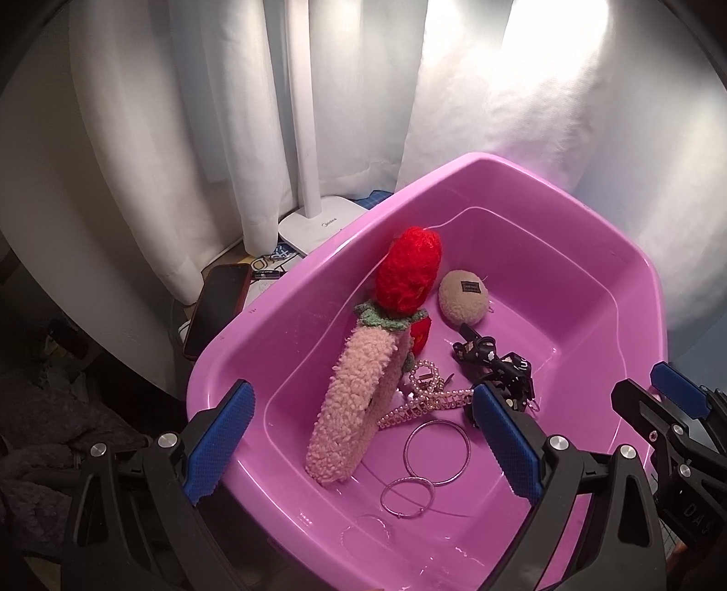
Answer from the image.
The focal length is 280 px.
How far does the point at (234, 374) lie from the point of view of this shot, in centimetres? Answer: 13.0 centimetres.
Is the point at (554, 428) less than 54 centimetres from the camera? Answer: yes
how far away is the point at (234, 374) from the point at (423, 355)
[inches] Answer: About 9.3 inches.
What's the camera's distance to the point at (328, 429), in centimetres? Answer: I'd estimate 15.5 centimetres.
